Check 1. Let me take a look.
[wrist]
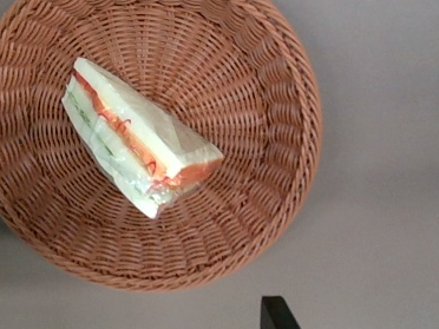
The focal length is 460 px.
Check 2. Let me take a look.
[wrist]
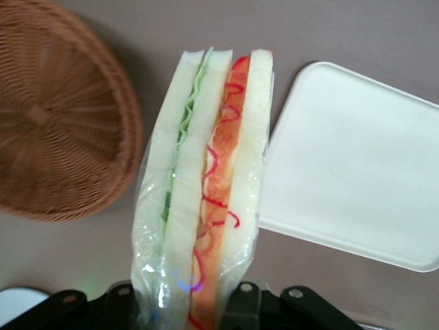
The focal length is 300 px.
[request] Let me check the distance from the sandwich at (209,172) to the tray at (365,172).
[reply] approximately 15 inches
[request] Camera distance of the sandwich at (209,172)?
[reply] approximately 5 inches
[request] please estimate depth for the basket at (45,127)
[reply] approximately 16 inches
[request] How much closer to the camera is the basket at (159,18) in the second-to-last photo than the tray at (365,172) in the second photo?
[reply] 2 inches
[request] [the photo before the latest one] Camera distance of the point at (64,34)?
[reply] approximately 15 inches
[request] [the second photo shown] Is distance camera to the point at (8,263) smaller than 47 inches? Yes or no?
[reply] yes
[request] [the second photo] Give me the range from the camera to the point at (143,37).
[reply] approximately 15 inches
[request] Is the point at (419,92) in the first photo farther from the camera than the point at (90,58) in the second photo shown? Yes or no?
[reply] yes
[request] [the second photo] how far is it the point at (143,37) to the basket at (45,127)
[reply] approximately 7 inches
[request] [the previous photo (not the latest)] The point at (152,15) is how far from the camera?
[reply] approximately 15 inches
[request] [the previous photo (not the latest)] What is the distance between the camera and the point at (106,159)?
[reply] approximately 13 inches
